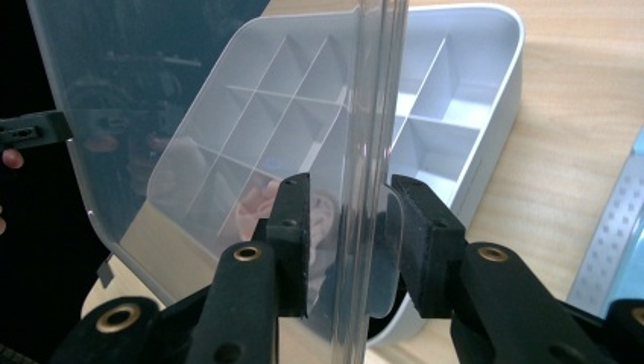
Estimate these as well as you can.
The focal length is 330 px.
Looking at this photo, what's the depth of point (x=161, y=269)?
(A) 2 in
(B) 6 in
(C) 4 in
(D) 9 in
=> (D)
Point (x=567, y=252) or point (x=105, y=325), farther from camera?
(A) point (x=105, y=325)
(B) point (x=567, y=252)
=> (B)
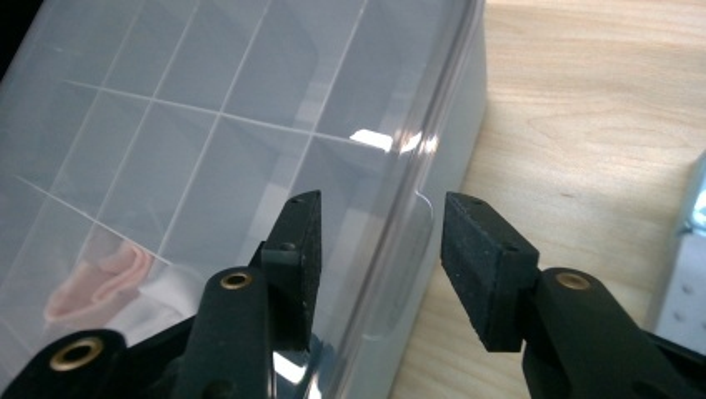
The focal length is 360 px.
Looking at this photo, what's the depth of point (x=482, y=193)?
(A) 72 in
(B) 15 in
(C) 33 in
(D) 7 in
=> (D)
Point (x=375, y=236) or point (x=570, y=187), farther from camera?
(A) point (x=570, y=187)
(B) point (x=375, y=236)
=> (A)
